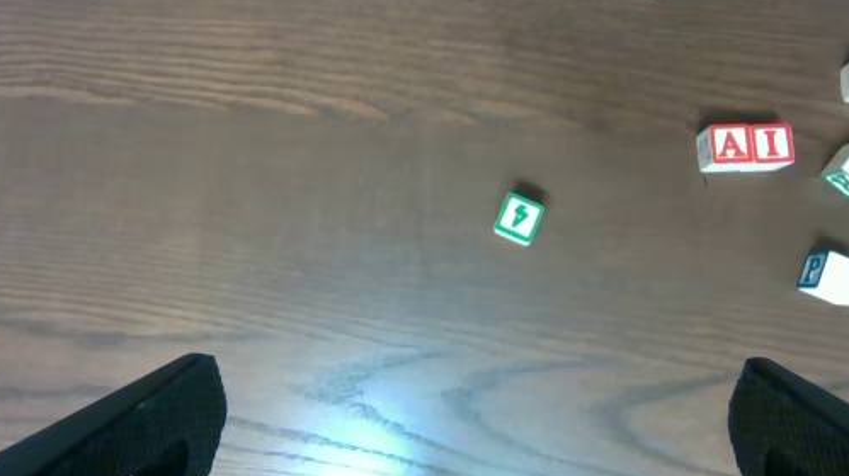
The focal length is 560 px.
> Does reaching the block at <832, 281> mean moving the hand left or right?
Right
> How far forward along the gripper's axis does the block at <832, 281> sit relative to the gripper's fingertips?
Approximately 9.8 inches
